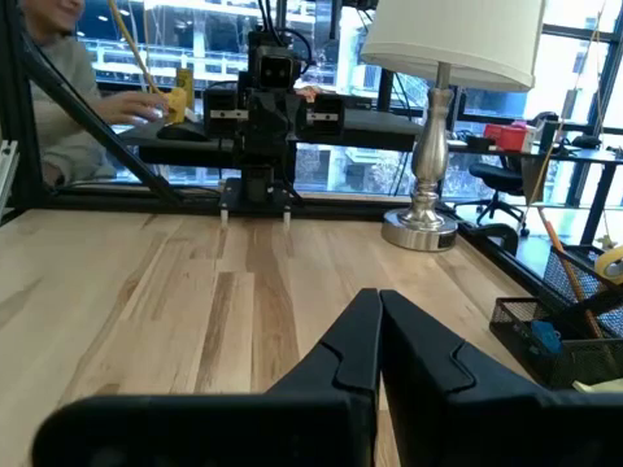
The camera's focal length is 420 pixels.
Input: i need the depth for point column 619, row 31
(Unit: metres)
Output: Approximately 3.462 metres.
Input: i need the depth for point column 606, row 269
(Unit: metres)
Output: Approximately 0.361 metres.
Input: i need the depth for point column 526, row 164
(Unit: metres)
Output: Approximately 2.699 metres.
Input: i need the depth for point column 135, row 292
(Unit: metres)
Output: Approximately 0.478 metres.
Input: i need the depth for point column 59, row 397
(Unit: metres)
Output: Approximately 0.323 metres.
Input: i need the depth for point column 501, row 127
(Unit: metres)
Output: Approximately 2.469 metres.
